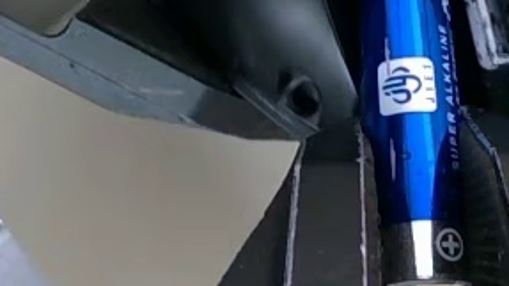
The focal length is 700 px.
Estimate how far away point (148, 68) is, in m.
0.111
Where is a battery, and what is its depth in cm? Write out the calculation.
Location: (410, 98)
Edge pixels: (365, 132), (457, 127)
Size in pixels = √((457 - 365)² + (132 - 127)²) = 92 px
True size ≈ 1.3 cm
Distance from the camera = focal length × true size / size in pixels = 700 × 1.3 / 92 = 9.9 cm
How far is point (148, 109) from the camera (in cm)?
11.5
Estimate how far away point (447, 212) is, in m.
0.089
